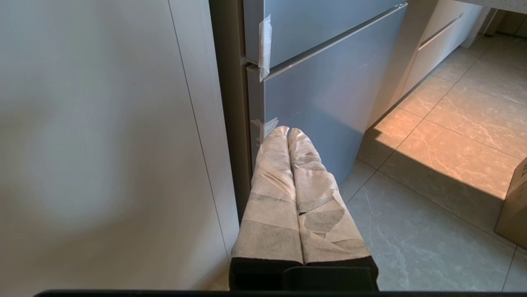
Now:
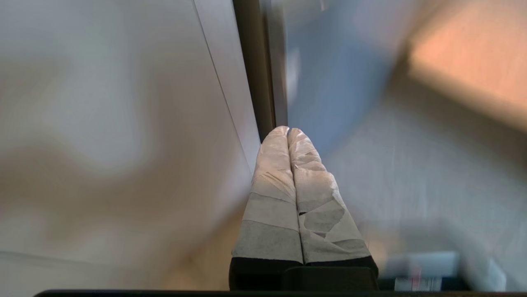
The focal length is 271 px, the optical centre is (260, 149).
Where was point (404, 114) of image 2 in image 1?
[375, 190]
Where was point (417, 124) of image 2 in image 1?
[389, 200]
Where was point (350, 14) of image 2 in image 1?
[322, 89]
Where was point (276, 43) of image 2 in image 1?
[255, 106]
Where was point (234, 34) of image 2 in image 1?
[217, 95]
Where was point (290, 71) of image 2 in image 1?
[267, 132]
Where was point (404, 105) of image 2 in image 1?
[375, 182]
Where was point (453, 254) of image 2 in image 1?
out of view
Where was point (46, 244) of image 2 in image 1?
out of view
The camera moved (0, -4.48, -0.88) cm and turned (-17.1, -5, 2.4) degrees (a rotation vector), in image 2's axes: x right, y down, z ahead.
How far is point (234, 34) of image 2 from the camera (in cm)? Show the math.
Same point in image 1: (217, 95)
Lens distortion: small
Corrected for the turn = (217, 95) rotated by (17.1, 5, -2.4) degrees = (233, 5)
Shift in y = 5 - 34 = -29 px
Pixels from centre = 5 - 149 = -144 px
Depth = (focal length * move down - pixels from centre * move ahead) / shift = (271 * (-4.48) - (-144) * (-0.88)) / (-29) = (-1214.08 - 126.72) / (-29) = -1340.8 / (-29) = 46.2 cm
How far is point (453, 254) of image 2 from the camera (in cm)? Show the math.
Same point in image 1: out of view, so can't triangulate
Depth: about 96.3 cm
